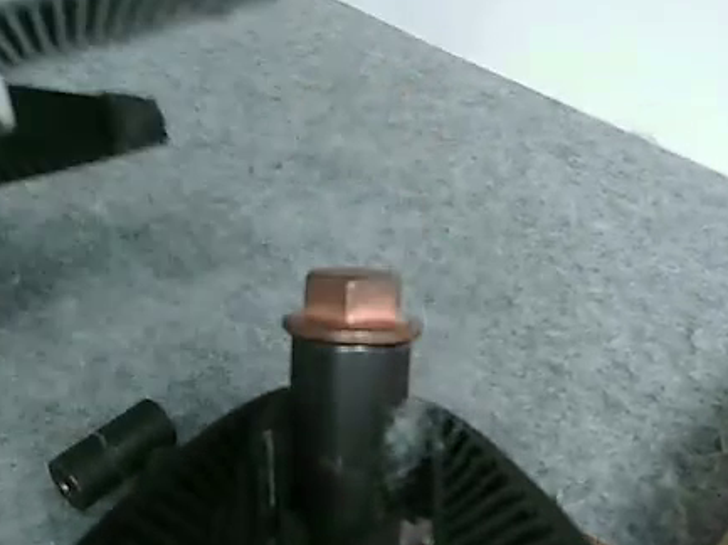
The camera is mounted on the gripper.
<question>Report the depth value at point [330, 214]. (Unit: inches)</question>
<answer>Around 14.3in</answer>
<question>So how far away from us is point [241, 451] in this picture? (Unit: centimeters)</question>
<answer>Around 10.8cm</answer>
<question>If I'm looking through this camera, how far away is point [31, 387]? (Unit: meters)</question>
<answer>Around 0.259m</answer>
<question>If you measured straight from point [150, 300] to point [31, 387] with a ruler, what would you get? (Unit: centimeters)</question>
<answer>Around 5.7cm</answer>
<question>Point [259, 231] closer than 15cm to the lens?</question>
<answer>Nope</answer>
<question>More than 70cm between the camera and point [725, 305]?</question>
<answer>Nope</answer>
